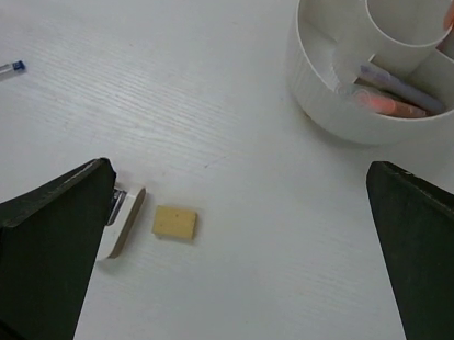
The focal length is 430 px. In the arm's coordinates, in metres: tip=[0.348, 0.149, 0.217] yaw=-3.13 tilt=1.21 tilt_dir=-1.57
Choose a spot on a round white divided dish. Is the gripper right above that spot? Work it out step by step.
Round white divided dish: at (329, 112)
Going straight down, the gripper lands at: (231, 227)
Error right in the picture ≈ 0.070 m
Error up in the picture ≈ 0.075 m
Picture right, in the arm's axes = (cos(yaw), sin(yaw)) = (cos(-3.13), sin(-3.13)) = (-1.000, -0.012)
Picture up, in the arm's axes = (-sin(yaw), cos(yaw)) = (0.012, -1.000)
Move = error right × picture right + error up × picture up = 0.070 × (-1.000, -0.012) + 0.075 × (0.012, -1.000) = (-0.069, -0.076) m
New position = tip + move = (0.348, 0.149) + (-0.069, -0.076) = (0.279, 0.073) m
Distance to move = √((-0.069)² + (-0.076)²) = 0.103 m
Lined up (within 0.02 m)? 0.103 ≥ 0.02, so no
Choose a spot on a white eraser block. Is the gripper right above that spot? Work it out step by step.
White eraser block: at (123, 222)
Going straight down, the gripper lands at: (231, 227)
Error right in the picture ≈ -0.083 m
Error up in the picture ≈ 0.001 m
Picture right, in the arm's axes = (cos(yaw), sin(yaw)) = (cos(-3.13), sin(-3.13)) = (-1.000, -0.012)
Picture up, in the arm's axes = (-sin(yaw), cos(yaw)) = (0.012, -1.000)
Move = error right × picture right + error up × picture up = -0.083 × (-1.000, -0.012) + 0.001 × (0.012, -1.000) = (0.083, 0.000) m
New position = tip + move = (0.348, 0.149) + (0.083, 0.000) = (0.431, 0.149) m
Distance to move = √(0.083² + 0.000²) = 0.083 m
Lined up (within 0.02 m)? 0.083 ≥ 0.02, so no
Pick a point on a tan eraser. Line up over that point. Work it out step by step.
Tan eraser: at (173, 224)
Going straight down, the gripper lands at: (231, 227)
Error right in the picture ≈ -0.046 m
Error up in the picture ≈ 0.002 m
Picture right, in the arm's axes = (cos(yaw), sin(yaw)) = (cos(-3.13), sin(-3.13)) = (-1.000, -0.012)
Picture up, in the arm's axes = (-sin(yaw), cos(yaw)) = (0.012, -1.000)
Move = error right × picture right + error up × picture up = -0.046 × (-1.000, -0.012) + 0.002 × (0.012, -1.000) = (0.046, -0.001) m
New position = tip + move = (0.348, 0.149) + (0.046, -0.001) = (0.394, 0.148) m
Distance to move = √(0.046² + (-0.001)²) = 0.046 m
Lined up to begin with (within 0.02 m)? 0.046 ≥ 0.02, so no
